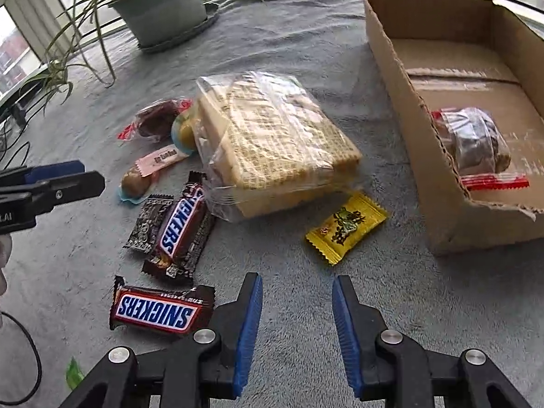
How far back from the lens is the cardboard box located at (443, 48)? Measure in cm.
Estimated at 24 cm.
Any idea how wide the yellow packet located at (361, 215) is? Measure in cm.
My estimate is 2 cm.
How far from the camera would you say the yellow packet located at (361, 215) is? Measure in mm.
168 mm.
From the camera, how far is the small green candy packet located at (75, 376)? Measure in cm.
Its depth is about 15 cm.
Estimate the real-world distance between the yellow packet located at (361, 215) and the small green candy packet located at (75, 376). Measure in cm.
That's roughly 25 cm.
